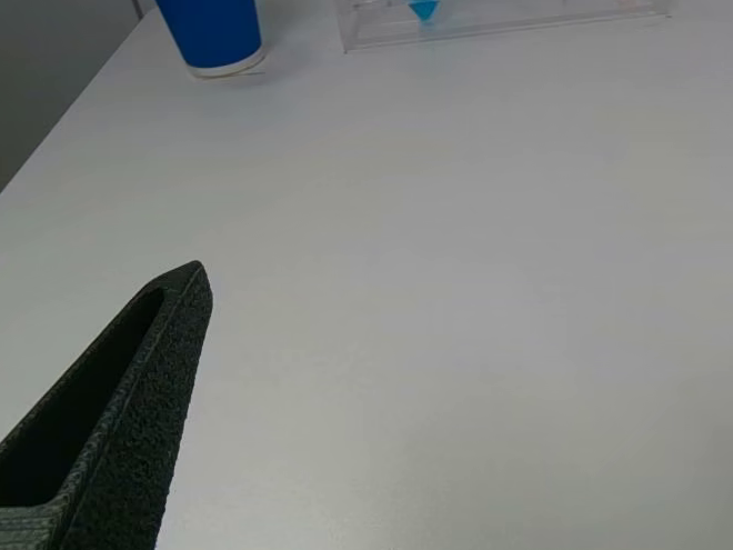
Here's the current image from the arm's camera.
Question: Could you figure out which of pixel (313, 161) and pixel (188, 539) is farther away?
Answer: The farther one is pixel (313, 161).

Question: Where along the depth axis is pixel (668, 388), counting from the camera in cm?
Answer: Its depth is about 25.0 cm.

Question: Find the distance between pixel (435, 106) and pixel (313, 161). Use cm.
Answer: Estimated: 8.6 cm.

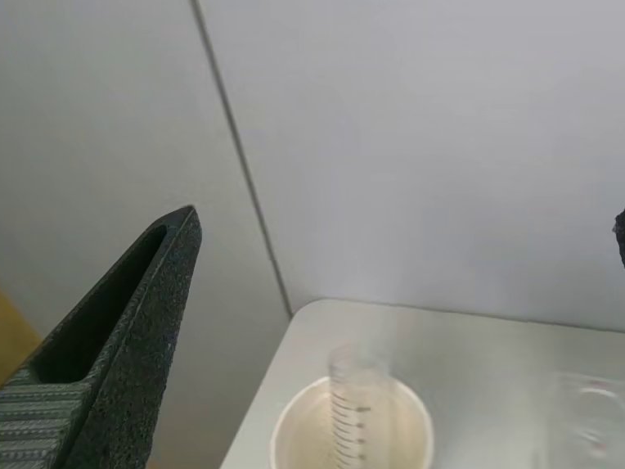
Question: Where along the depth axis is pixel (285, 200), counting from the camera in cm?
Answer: Its depth is about 41.1 cm.

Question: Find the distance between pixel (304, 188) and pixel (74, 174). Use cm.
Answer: Estimated: 23.2 cm.

